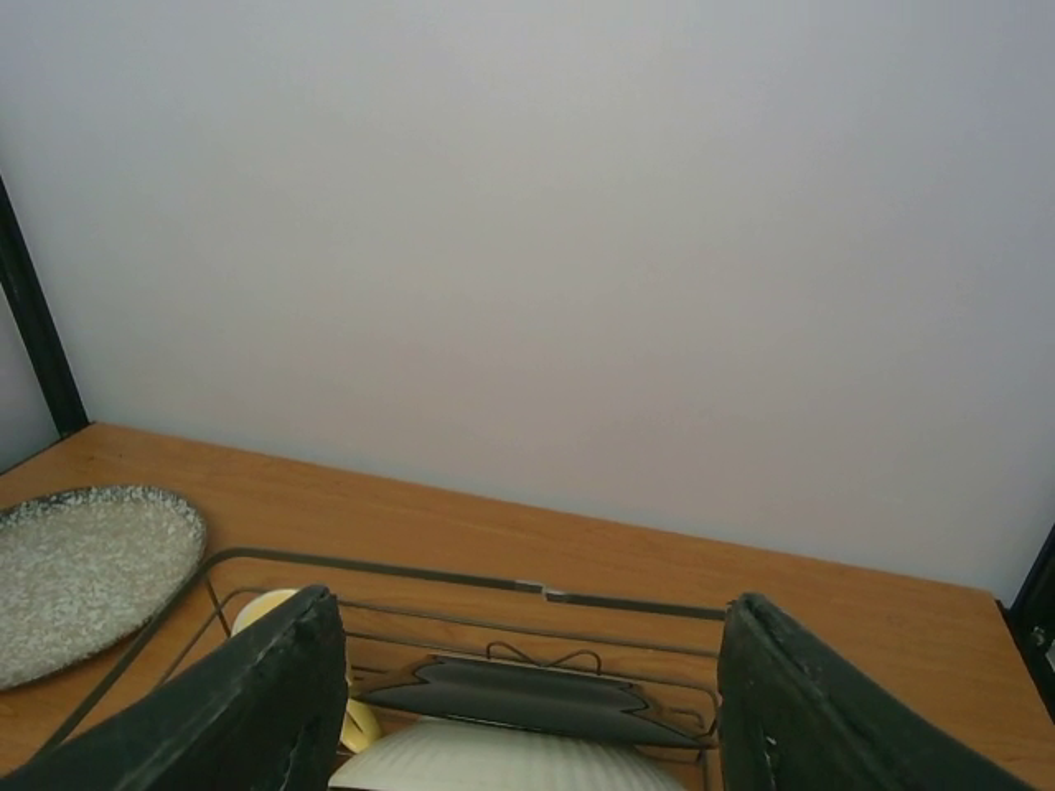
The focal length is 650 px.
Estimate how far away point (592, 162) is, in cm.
56.1
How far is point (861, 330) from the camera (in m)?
0.559
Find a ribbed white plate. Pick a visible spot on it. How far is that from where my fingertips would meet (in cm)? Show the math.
Where the fingertips would meet: at (537, 612), depth ≈ 9.6 cm
Ribbed white plate: at (437, 753), depth ≈ 28.8 cm
Ahead = object depth - fingertip depth = 28.8 - 9.6 = 19.2 cm
Right of the fingertips ≈ -4.2 cm
Down from the fingertips ≈ 13.0 cm
Total distance = √(ahead² + right² + down²) = √(19.2² + (-4.2)² + 13.0²) = 23.6 cm
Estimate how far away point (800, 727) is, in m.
0.068
